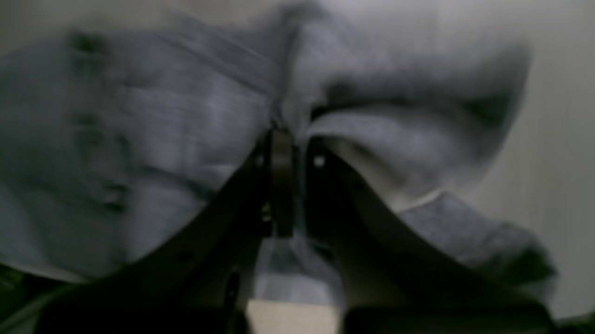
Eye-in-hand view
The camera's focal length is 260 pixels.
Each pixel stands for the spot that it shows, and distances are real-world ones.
From the spot at pixel (x=561, y=72) to the spot at pixel (x=585, y=90) it is 2.2 cm.
The depth of the spot at pixel (x=500, y=25) is 16.8 cm.
A straight line from the spot at pixel (x=551, y=40) to the spot at pixel (x=500, y=25) would be 3.8 cm long.
